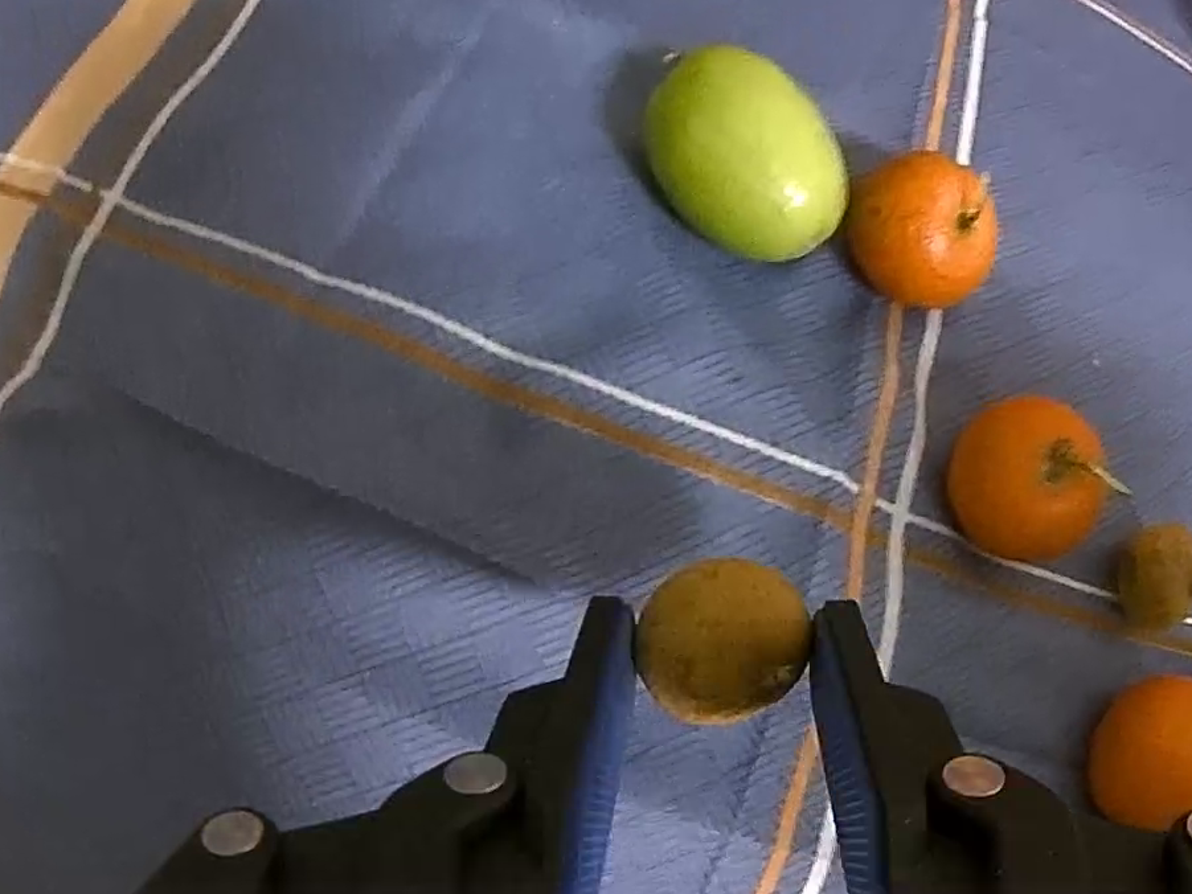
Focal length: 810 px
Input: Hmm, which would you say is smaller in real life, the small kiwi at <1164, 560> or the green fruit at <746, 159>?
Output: small kiwi
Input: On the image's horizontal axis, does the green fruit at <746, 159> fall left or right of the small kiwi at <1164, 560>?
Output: left
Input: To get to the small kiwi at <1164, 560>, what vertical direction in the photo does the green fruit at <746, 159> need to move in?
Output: down
